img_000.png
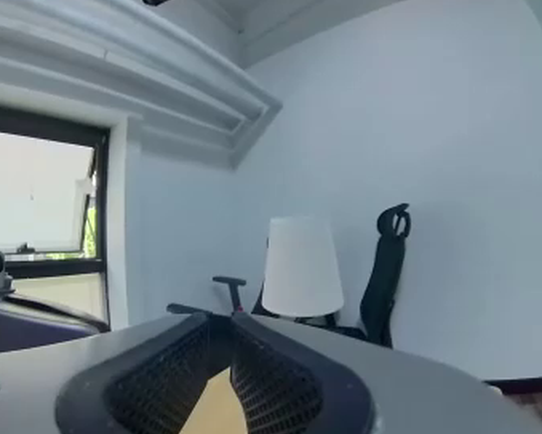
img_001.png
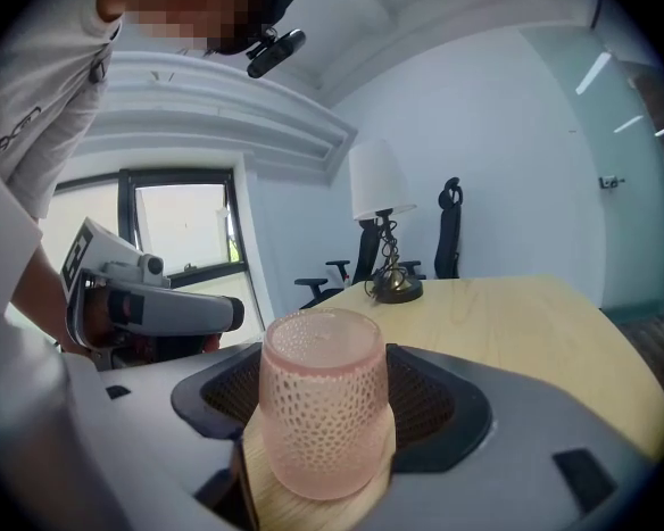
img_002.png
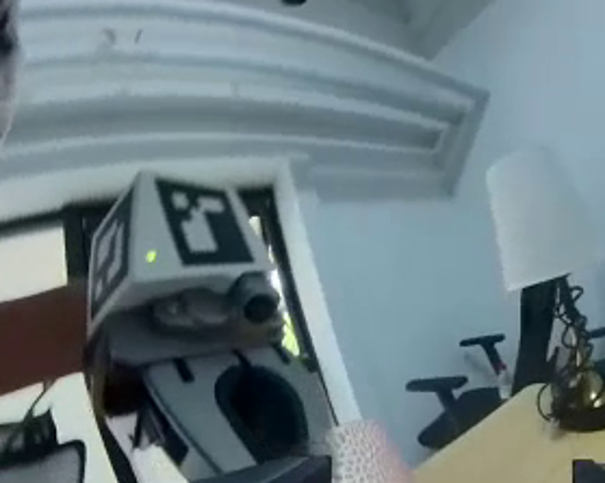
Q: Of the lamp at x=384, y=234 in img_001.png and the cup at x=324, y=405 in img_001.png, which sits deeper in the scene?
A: The lamp.
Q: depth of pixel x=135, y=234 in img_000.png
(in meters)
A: Pixel x=135, y=234 in img_000.png sits about 1.23m away.
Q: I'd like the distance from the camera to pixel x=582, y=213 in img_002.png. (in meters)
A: 0.30m, roughly.
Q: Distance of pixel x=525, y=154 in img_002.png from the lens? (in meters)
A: About 0.35m.
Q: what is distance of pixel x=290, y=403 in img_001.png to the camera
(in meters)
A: 0.06m, roughly.
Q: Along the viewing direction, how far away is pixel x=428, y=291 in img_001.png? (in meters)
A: Its depth is about 0.40m.
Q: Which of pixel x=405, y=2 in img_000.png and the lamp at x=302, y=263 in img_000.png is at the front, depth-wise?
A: It looks like the lamp at x=302, y=263 in img_000.png is nearer.
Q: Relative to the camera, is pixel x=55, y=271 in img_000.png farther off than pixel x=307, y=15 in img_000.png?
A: No.
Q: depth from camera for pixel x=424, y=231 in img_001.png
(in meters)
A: 1.31m from the camera.
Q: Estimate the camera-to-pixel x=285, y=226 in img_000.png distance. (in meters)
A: Close to 0.44m.
